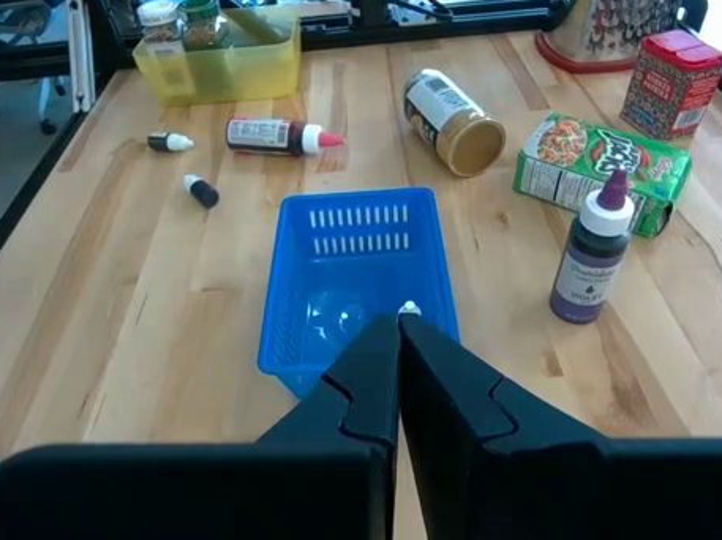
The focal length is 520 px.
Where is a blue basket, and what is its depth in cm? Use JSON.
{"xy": [357, 253], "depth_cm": 41.2}
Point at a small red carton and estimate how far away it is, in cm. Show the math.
Pixel: (678, 68)
Endpoints: (635, 73), (711, 98)
Size in the image = √((711 − 635)² + (98 − 73)²) = 80 px
Physical size ≈ 7.0 cm
Distance from the camera = focal length × physical size / size in the image = 520 × 7.0 / 80 = 45.5 cm
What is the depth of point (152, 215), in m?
0.476
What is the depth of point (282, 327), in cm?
32.5
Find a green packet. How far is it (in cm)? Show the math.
Pixel: (575, 150)
Endpoints: (525, 144), (677, 198)
Size in the image = √((677 − 525)² + (198 − 144)²) = 161 px
Physical size ≈ 12.2 cm
Distance from the camera = focal length × physical size / size in the image = 520 × 12.2 / 161 = 39.4 cm
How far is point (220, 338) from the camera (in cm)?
37.0
